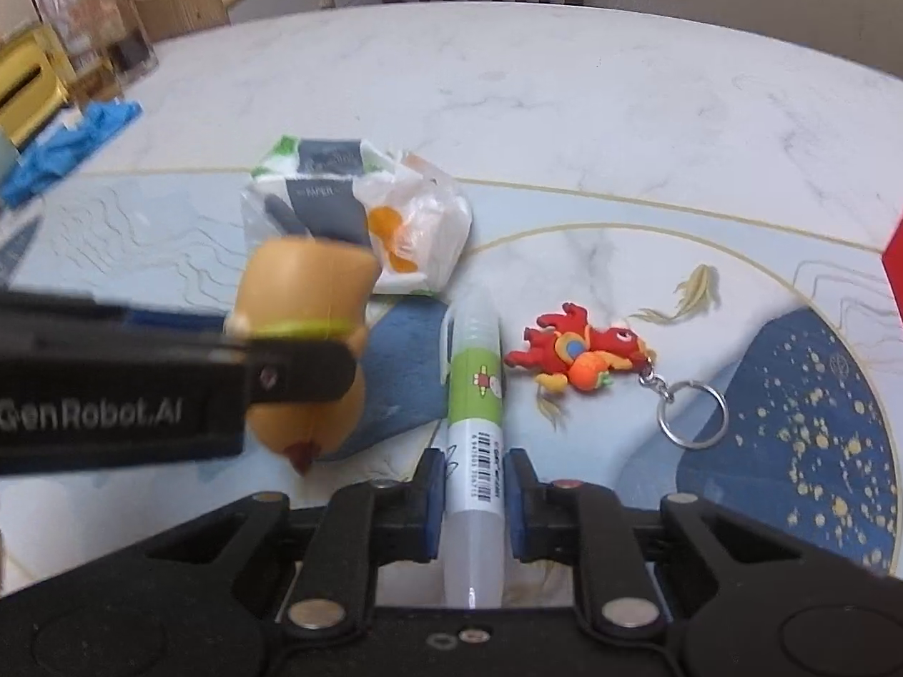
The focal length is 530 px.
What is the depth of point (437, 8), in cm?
47.2
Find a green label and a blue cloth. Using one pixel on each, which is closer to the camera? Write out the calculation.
Green label: pixel (477, 372), depth ≈ 17.3 cm
Blue cloth: pixel (51, 156), depth ≈ 37.5 cm
Depths: 17.3 < 37.5
Closer: green label
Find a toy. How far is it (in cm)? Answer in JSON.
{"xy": [302, 288], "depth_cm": 15.3}
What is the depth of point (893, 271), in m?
0.217
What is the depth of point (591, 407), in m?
0.202
